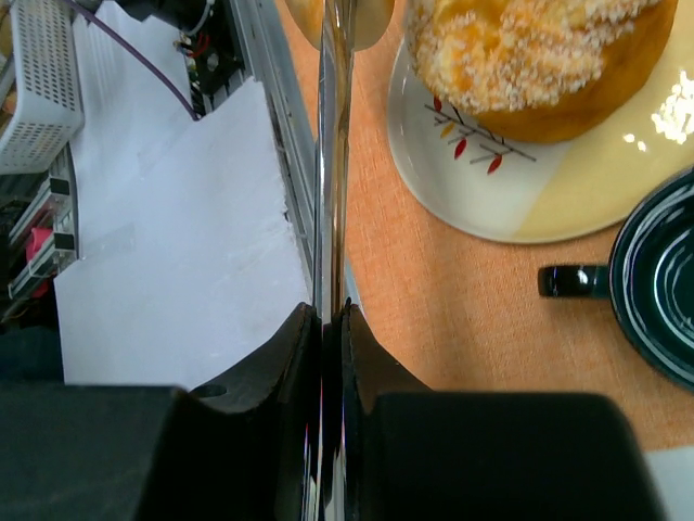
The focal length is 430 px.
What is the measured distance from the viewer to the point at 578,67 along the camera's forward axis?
17.9cm

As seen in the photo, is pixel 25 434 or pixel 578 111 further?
pixel 578 111

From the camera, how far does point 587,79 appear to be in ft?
0.597

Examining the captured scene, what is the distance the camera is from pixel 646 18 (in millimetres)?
177

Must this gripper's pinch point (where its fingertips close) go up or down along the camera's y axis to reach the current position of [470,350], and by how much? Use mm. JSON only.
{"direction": "down", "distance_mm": 38}

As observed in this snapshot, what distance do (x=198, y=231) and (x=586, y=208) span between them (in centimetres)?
40.2

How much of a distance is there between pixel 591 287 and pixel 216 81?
1.485 ft

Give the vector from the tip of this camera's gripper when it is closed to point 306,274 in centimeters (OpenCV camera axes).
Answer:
(-3.0, -1.0, 23.3)

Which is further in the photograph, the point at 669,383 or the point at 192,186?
the point at 192,186

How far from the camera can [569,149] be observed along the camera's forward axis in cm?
24.4

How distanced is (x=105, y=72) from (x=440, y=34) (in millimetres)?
701

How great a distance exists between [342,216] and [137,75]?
0.647 metres

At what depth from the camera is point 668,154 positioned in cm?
21.5

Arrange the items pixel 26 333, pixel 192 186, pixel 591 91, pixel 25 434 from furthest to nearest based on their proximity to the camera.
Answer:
pixel 26 333 → pixel 192 186 → pixel 591 91 → pixel 25 434

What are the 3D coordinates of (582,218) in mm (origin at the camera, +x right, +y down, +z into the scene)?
(133, -27, 238)

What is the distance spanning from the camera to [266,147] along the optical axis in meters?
0.427

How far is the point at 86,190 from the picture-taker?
724 millimetres

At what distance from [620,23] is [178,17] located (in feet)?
1.511

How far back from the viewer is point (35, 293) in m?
0.855

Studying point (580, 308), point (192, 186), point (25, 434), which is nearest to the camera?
point (25, 434)

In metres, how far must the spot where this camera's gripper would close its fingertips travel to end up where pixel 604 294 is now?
0.122

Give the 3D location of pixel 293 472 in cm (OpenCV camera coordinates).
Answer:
(-1.2, 4.6, 9.4)

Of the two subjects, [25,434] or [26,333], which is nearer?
[25,434]

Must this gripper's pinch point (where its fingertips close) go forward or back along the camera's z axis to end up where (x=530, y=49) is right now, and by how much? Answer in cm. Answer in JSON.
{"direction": "forward", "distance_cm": 3.7}

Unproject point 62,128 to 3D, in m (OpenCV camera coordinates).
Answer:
(-0.495, -0.240, 0.729)

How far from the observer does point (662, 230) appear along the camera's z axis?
210mm

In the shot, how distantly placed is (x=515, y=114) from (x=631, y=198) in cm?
8.2
